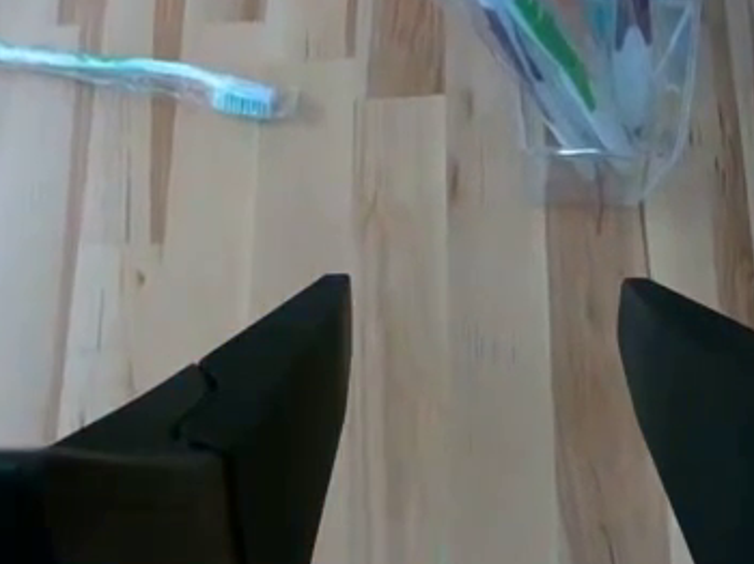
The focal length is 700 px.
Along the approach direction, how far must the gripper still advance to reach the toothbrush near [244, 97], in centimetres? 23.0 centimeters
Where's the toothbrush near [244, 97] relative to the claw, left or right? left
